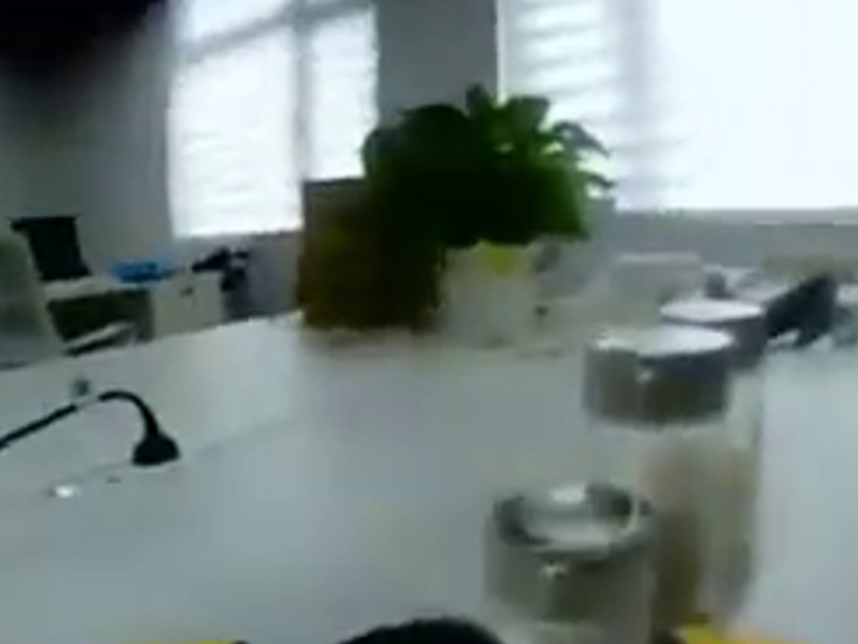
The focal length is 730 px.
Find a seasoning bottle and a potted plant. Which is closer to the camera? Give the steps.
Seasoning bottle: pixel (656, 383), depth ≈ 23.7 cm
Potted plant: pixel (485, 176), depth ≈ 105.4 cm
Compare the depths: 23.7 < 105.4
Answer: seasoning bottle
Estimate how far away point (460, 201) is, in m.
1.063
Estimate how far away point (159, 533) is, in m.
0.392
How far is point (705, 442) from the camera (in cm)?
24.0
